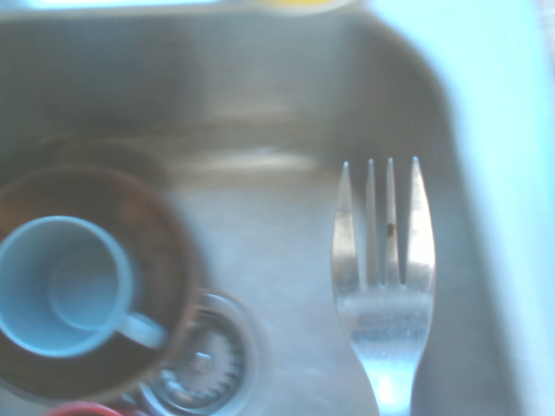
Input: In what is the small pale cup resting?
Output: In a brown round dish.
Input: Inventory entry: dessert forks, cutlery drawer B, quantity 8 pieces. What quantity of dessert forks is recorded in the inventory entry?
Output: The recorded quantity is 8 pieces.
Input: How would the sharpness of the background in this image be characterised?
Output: Blurry and out of focus.
Input: Kindly provide the distance between pixel (60,234) and pixel (316,171). I need it in cm. Digits only.
Output: 21.8
Input: Between pixel (338,353) and the sink floor located at (261,217), what's the distance in cm? Digits only.
Output: 13.3
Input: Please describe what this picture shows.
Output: The picture shows a metal sink containing a fork, a brown round dish with a pale cup in it, and a drain strainer.
Input: What is the true 3D distance from pixel (151,394) to pixel (262,286) in cm? Digits only.
Output: 12.8
